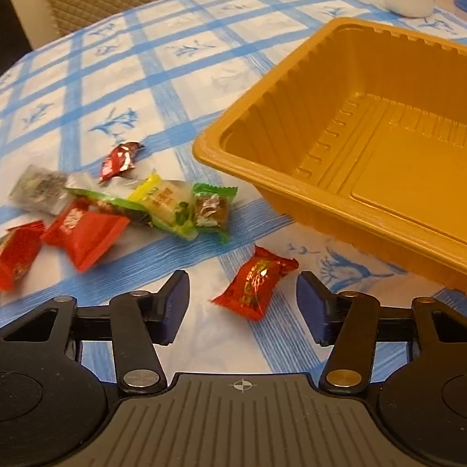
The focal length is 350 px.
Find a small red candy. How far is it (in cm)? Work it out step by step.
Position in the image: (246, 296)
Edge pixels: (238, 270), (272, 294)
Size in pixels = √((272 − 238)² + (294 − 270)²) = 42 px
Physical size ≈ 2.3 cm
Distance = focal length × physical size ÷ size in pixels = 350 × 2.3 ÷ 42 = 19.2 cm
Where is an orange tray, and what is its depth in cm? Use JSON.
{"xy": [457, 165], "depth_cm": 22.8}
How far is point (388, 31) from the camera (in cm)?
25.6
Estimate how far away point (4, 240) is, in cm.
21.1
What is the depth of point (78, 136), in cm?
33.1
